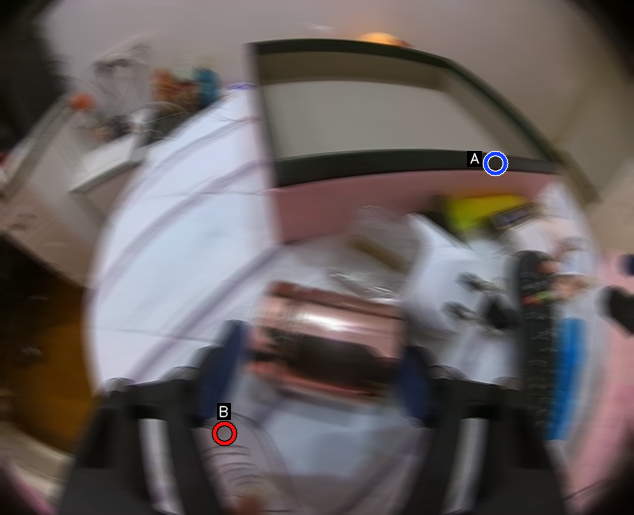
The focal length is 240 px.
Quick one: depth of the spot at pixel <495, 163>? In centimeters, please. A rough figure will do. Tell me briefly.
The spot at pixel <495, 163> sits about 12 cm away.
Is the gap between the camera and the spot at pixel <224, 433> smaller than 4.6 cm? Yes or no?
No.
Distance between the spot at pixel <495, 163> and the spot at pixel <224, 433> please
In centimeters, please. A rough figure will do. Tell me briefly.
It's about 22 cm.
